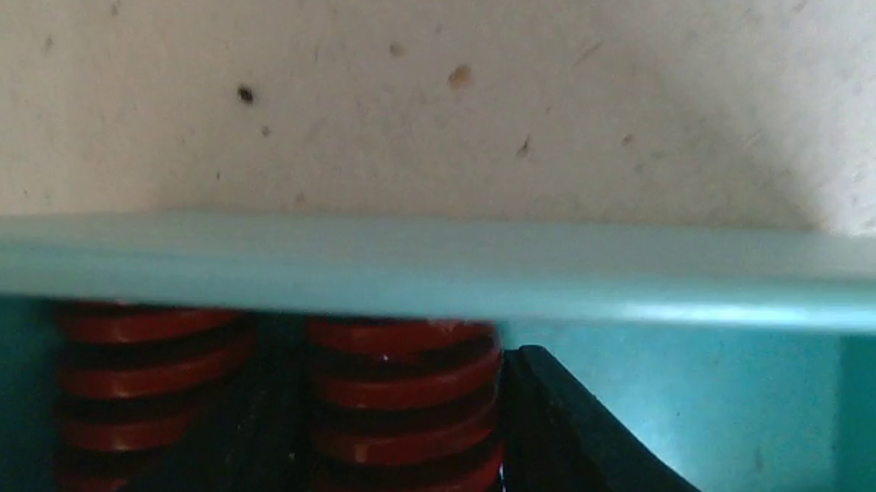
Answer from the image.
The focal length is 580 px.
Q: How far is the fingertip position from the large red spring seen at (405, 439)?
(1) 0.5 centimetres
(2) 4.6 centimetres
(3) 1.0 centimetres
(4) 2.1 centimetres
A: 4
